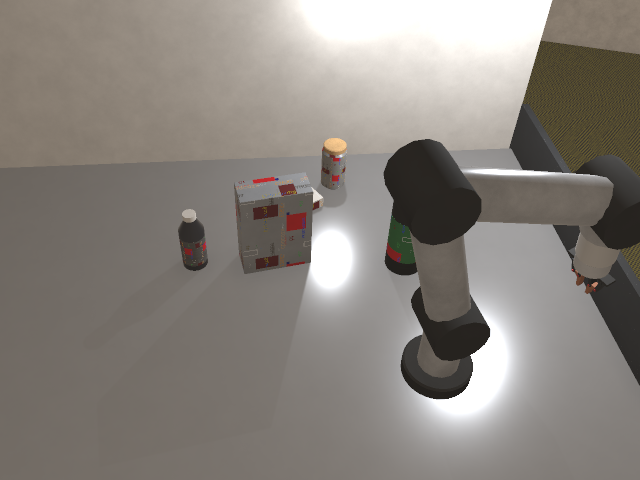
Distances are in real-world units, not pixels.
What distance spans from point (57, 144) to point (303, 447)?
1.114 meters

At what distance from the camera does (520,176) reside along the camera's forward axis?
3.245ft

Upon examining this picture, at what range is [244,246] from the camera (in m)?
1.447

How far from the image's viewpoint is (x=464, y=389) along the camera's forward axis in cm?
129.3

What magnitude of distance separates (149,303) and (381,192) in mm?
678

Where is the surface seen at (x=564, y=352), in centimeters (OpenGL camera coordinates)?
(52.0, -23.9, -137.9)

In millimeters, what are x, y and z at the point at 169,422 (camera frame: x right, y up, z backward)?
(-285, -346, -1228)

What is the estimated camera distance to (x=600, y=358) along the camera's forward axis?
1.371 meters

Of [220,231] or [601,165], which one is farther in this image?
[220,231]

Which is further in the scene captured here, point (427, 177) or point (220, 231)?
point (220, 231)

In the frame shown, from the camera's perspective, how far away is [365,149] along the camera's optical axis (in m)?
1.915

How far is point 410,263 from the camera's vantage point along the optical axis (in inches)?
58.93

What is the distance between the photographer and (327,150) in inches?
65.33

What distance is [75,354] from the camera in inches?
52.44

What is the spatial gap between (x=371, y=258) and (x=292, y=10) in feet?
2.098

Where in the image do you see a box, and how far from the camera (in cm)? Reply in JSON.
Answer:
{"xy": [274, 222], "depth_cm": 142.2}

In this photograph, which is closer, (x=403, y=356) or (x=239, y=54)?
(x=403, y=356)

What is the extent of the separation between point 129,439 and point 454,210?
73.6 cm
